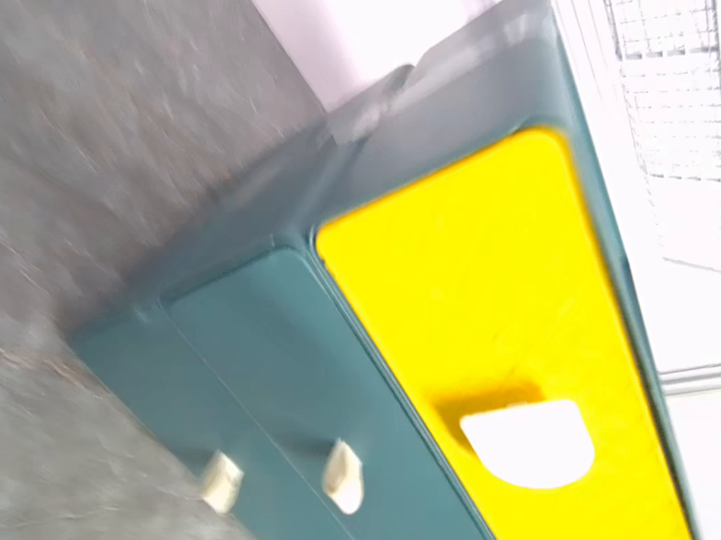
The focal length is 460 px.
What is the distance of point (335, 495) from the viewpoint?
17.2cm

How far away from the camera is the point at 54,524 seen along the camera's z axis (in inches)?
7.22

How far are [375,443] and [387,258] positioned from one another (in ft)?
0.260

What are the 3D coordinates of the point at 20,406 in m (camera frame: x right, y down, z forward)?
(-0.149, 0.056, 0.186)

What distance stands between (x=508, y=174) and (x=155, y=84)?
0.919ft

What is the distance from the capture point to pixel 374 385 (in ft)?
0.526

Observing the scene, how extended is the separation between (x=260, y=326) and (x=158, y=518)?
14.0 cm

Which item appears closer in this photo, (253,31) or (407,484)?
(407,484)

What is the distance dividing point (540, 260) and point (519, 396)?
0.156ft

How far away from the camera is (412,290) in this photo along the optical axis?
0.139 meters

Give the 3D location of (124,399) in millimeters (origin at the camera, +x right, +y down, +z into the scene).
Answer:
(-121, 62, 222)

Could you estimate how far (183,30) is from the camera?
35.3 centimetres

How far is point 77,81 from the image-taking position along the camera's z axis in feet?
0.854

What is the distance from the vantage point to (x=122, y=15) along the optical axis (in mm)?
305

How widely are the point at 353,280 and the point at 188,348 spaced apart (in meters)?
0.081

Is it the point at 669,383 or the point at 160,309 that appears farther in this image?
the point at 669,383

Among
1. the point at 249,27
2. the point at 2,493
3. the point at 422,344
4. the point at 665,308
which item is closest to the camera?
the point at 422,344

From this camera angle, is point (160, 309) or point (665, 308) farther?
point (665, 308)

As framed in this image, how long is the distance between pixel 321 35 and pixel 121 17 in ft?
0.738

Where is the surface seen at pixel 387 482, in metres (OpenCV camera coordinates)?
(0.011, 0.085, 0.191)

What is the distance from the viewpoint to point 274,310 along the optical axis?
0.154 m

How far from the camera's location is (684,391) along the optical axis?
2.626ft

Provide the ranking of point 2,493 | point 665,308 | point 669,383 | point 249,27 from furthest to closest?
point 669,383 → point 665,308 → point 249,27 → point 2,493
